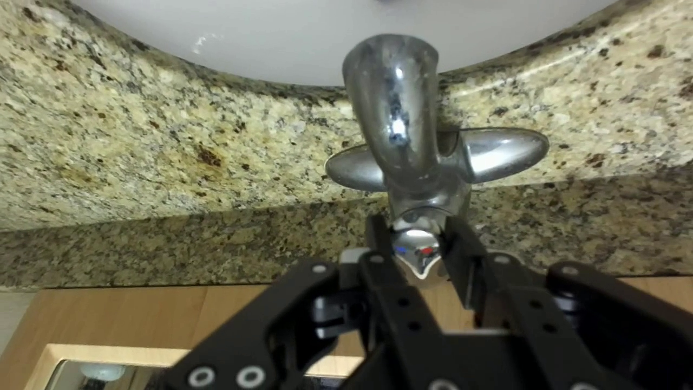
**With the spot at pixel (415, 114) as zero, what's the depth of the spot at pixel (241, 144)? Answer in inches.**
5.5

**Measure the spot at pixel (659, 194) to the shiny silver faucet at (398, 119), straight line. Answer in inches.**
8.9

**From the spot at pixel (393, 89), how far is the spot at pixel (49, 276)? Answer in inches.**
17.6

**By how much does the camera's distance to the spot at pixel (215, 304) exceed its distance to the shiny silver faucet at (398, 119)? Answer in inches.**
6.7

**Nearer to camera: the spot at pixel (659, 194), or the spot at pixel (49, 276)?**
spot at pixel (659, 194)

**Estimate how far from the lens the spot at pixel (393, 89) is. Answer in inches.**
6.3

**Measure the spot at pixel (448, 293) to the spot at pixel (215, 304), straight line. Answer in inches.**
7.6

**What depth would a depth sensor at the camera report for the spot at pixel (448, 293)? Answer in inches.**
11.1

